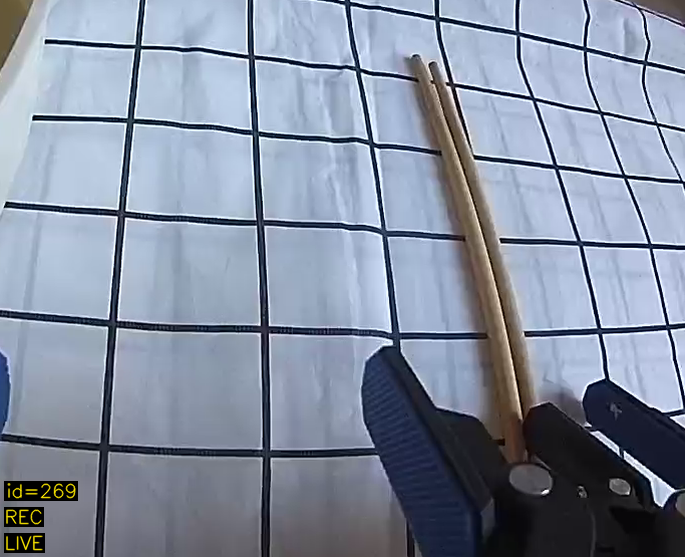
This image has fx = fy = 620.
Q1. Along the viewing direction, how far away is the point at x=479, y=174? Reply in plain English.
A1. The z-distance from the camera to the point at x=479, y=174 is 25.2 centimeters.

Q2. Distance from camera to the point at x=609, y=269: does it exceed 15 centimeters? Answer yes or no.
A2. Yes.

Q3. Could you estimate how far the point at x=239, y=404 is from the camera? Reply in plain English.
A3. Measured from the camera, the point at x=239, y=404 is 18.3 centimeters away.

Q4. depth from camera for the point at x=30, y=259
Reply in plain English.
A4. The distance between the camera and the point at x=30, y=259 comes out to 17.8 centimeters.

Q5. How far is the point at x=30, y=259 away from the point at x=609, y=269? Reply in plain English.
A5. The straight-line distance between the point at x=30, y=259 and the point at x=609, y=269 is 23.3 centimeters.

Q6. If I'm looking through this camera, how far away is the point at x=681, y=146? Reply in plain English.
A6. The point at x=681, y=146 has a depth from the camera of 31.8 centimeters.

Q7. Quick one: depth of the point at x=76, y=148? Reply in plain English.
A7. The range from the camera to the point at x=76, y=148 is 20.0 centimeters.

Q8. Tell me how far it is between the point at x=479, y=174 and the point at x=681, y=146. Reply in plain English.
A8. The distance separating the point at x=479, y=174 and the point at x=681, y=146 is roughly 16.2 centimeters.

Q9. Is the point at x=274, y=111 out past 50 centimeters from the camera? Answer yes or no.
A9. No.

